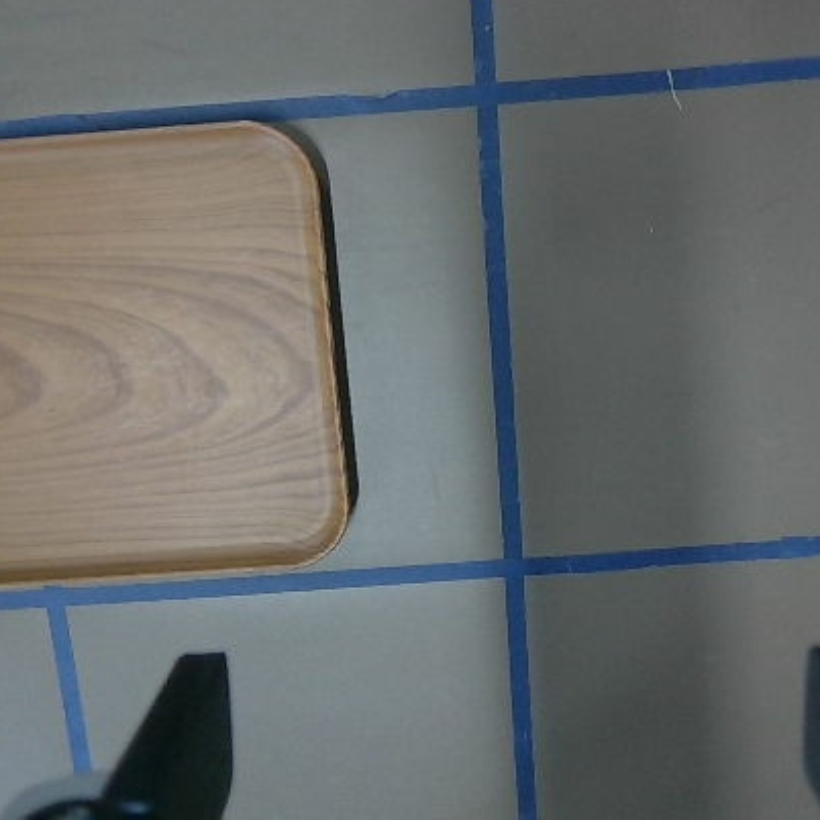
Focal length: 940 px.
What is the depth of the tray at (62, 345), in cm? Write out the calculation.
Real span ≈ 22.5 cm
Edges: (41, 140), (68, 578)
Span in the image = √((68 − 41)² + (578 − 140)²) = 439 px
Distance from the camera = focal length × real span ÷ span in the image = 940 × 22.5 ÷ 439 = 48.2 cm
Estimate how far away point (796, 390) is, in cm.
47.2
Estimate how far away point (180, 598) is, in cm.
49.8
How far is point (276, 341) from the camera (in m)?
0.466
